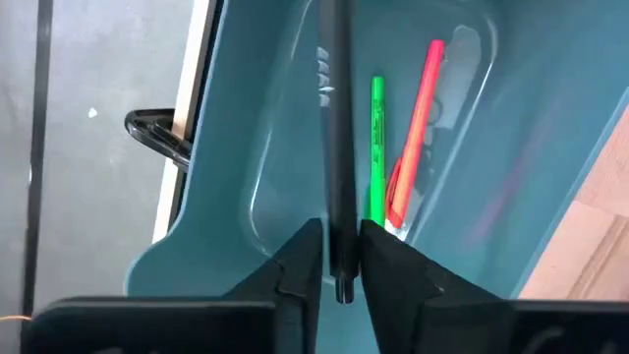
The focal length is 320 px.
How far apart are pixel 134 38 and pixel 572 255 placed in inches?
59.72

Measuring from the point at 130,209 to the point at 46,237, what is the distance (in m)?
0.585

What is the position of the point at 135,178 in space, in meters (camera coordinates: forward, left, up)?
(1.414, 0.812, 0.004)

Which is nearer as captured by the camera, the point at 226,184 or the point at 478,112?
the point at 478,112

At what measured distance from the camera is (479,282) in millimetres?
160

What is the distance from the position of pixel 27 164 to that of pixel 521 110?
2076mm

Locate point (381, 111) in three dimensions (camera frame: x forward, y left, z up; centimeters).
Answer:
(23.9, -4.9, 5.1)

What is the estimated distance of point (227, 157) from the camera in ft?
0.790

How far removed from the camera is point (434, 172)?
0.799 ft

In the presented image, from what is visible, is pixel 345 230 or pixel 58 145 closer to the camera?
pixel 345 230

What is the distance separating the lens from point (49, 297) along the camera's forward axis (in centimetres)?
171.3

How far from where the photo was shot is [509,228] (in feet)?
0.494

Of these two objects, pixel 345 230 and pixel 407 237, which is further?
pixel 407 237

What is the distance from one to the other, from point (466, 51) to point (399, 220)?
0.132 meters

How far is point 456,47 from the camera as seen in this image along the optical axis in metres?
0.222

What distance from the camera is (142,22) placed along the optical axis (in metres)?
1.240

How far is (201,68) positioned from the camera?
0.883 ft
